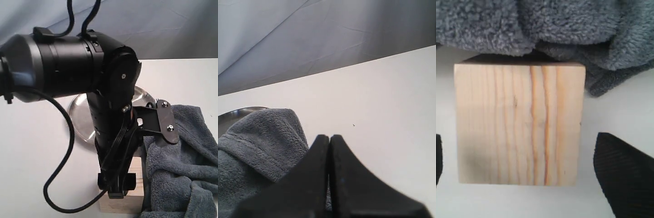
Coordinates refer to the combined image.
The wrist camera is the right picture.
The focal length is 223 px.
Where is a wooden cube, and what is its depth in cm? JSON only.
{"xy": [520, 125], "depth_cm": 13.9}
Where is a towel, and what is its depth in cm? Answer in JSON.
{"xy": [518, 27], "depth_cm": 10.5}
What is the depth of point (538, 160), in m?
0.14
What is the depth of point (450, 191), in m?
0.24
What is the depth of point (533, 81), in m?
0.13
